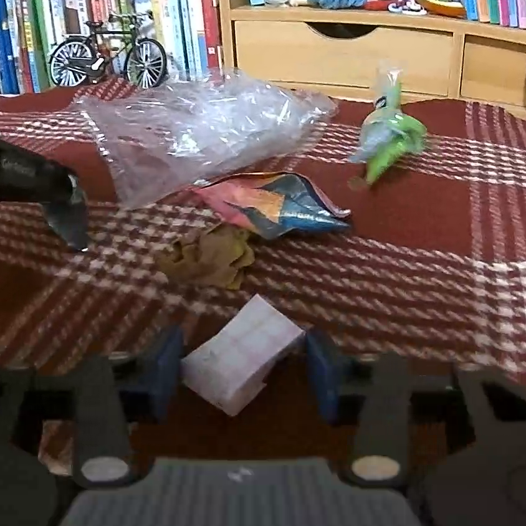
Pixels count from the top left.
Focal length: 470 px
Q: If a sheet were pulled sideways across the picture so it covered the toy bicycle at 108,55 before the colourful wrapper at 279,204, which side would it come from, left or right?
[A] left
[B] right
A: A
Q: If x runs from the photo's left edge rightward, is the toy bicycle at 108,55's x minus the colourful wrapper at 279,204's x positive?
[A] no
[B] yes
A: A
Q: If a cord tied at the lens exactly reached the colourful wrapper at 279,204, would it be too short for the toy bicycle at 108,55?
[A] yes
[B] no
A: A
